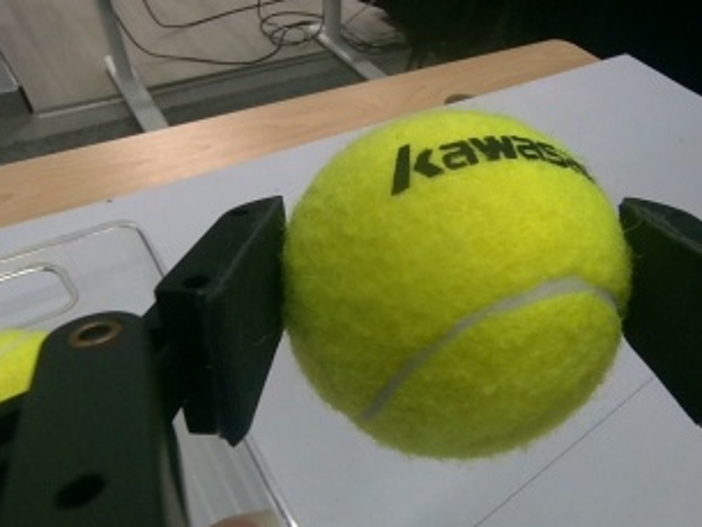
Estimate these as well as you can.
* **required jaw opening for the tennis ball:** 0.06 meters.
